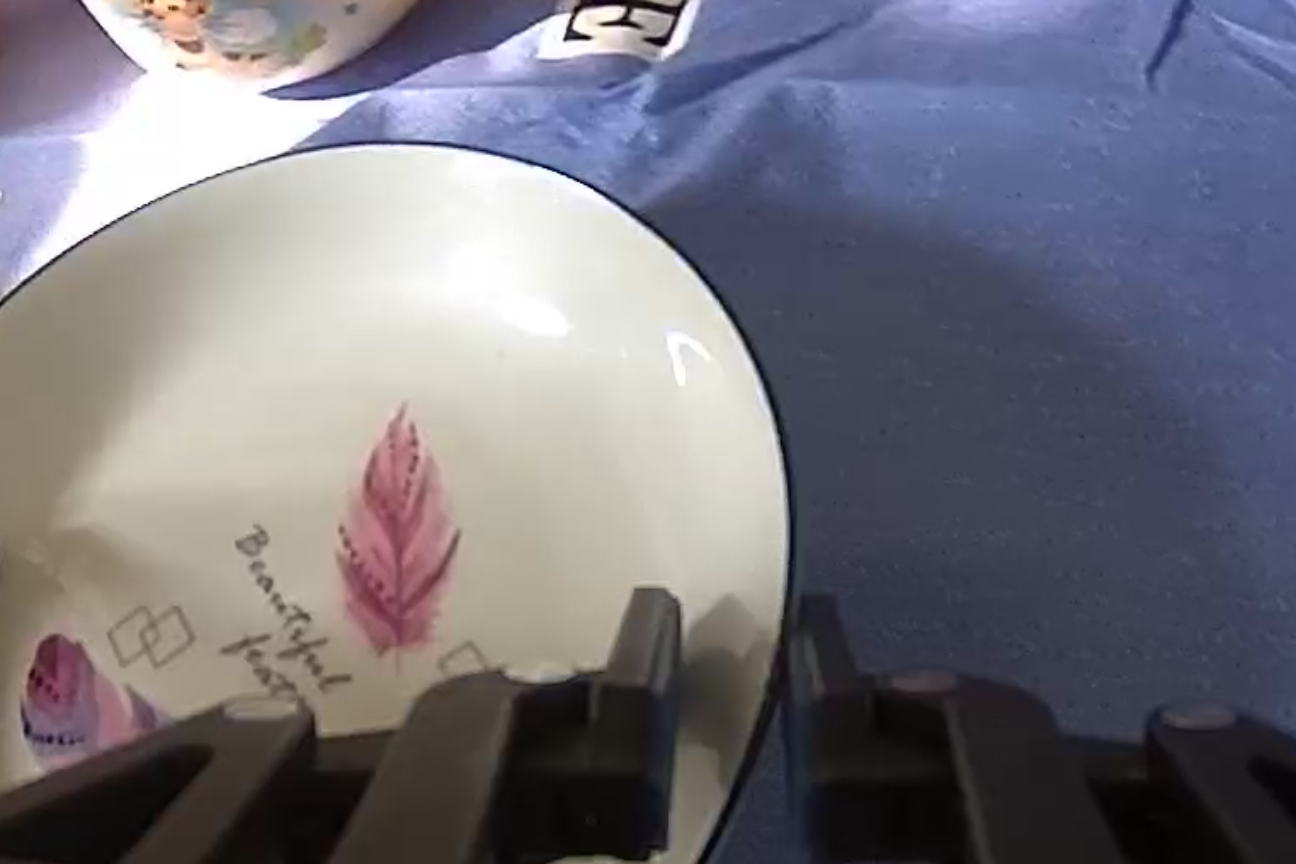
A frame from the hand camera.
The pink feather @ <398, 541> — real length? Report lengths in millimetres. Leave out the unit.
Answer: 29
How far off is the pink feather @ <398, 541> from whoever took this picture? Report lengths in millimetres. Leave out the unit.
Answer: 180
